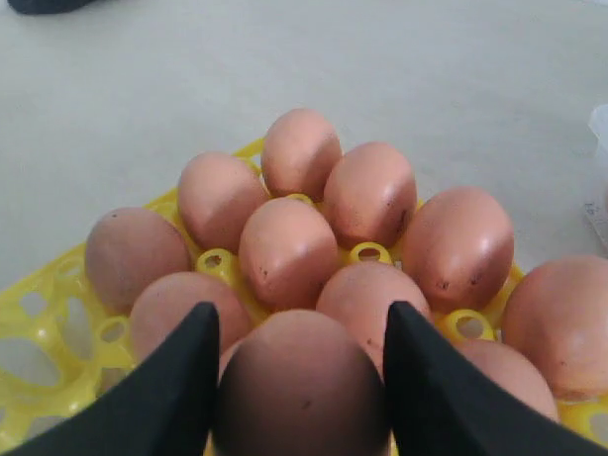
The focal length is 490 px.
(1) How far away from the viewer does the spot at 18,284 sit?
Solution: 9.6 inches.
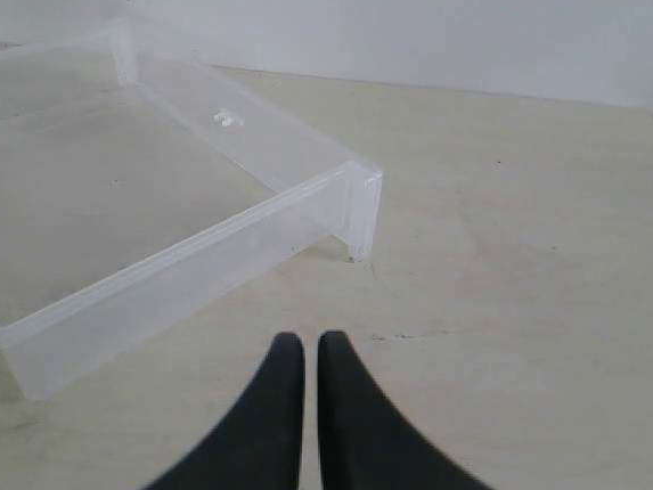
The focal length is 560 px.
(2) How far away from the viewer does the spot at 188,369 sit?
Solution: 12.5 inches.
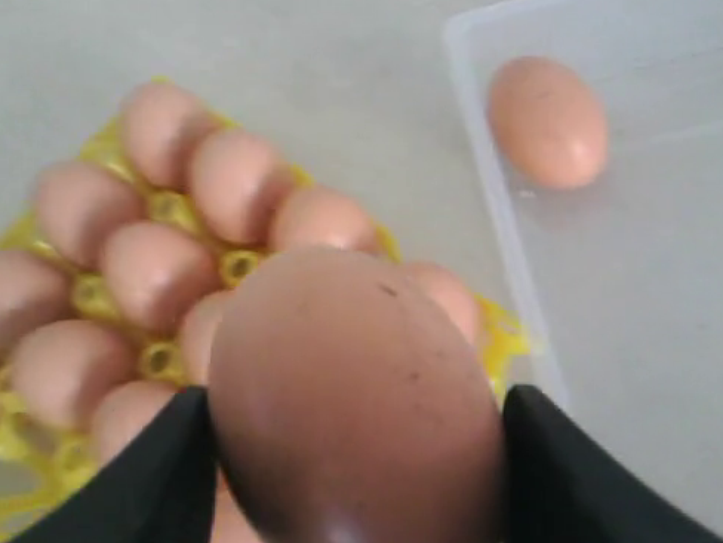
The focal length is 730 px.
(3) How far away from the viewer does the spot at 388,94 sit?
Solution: 14.7 inches.
